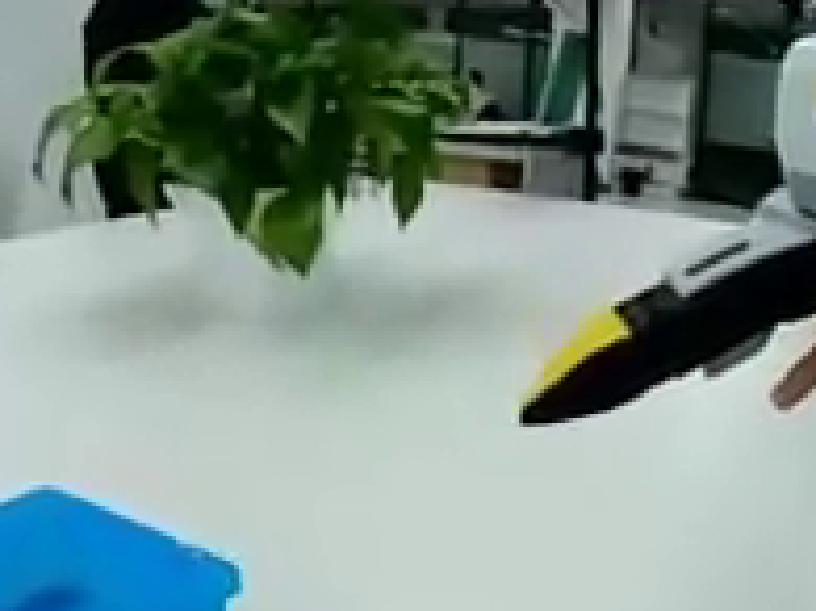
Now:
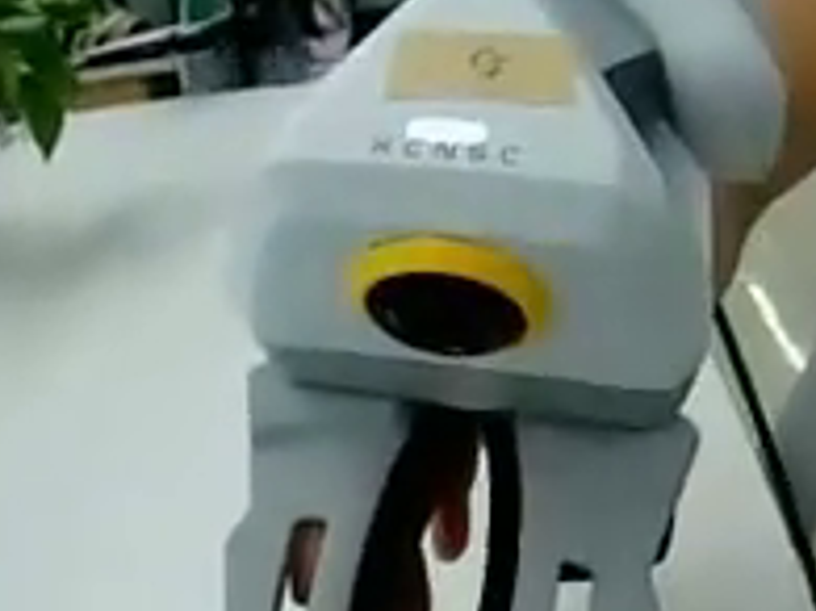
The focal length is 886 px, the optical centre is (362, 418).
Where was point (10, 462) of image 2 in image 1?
[323, 465]
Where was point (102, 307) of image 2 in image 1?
[421, 365]
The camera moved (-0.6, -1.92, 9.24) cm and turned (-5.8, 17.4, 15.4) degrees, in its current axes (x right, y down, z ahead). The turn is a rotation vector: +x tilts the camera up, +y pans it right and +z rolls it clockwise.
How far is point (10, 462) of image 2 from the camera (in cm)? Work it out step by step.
Same point in image 1: (323, 465)
Lens distortion: too large to triangulate
Depth ≈ 41.3 cm
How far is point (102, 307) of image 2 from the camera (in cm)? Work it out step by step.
Same point in image 1: (421, 365)
Lens distortion: too large to triangulate
Depth ≈ 60.4 cm
